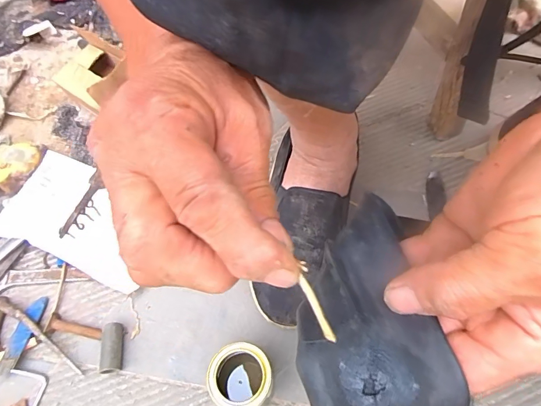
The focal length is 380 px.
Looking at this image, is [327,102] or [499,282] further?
[327,102]

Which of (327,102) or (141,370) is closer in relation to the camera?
(327,102)

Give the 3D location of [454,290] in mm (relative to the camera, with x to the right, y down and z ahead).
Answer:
(66, 31, 137)

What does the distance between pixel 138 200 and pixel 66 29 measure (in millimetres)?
718

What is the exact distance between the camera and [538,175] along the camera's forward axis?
129 millimetres

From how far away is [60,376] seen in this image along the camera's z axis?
0.379 metres

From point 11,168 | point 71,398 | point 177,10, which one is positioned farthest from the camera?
point 11,168

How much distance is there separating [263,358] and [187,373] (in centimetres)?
10.0

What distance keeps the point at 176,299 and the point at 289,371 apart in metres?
0.142

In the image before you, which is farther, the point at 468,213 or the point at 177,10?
the point at 468,213

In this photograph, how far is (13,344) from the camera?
38.6 cm

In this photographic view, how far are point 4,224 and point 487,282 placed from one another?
475 mm

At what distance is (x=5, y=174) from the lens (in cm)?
47.7

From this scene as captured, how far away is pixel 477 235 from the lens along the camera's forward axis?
0.168 meters

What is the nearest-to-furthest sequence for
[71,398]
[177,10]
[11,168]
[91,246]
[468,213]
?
1. [177,10]
2. [468,213]
3. [71,398]
4. [91,246]
5. [11,168]

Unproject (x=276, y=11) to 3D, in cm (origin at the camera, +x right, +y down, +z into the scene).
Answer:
(0.2, -6.3, 12.6)

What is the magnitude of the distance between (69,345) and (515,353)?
16.00 inches

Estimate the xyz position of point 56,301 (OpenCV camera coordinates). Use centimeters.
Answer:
(-23.6, 10.8, 41.9)

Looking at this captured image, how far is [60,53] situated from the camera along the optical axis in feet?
2.177

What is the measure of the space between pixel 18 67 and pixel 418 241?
711mm

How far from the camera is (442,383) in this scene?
0.469 feet

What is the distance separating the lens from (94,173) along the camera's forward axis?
0.465 m

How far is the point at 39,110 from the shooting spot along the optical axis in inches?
22.86
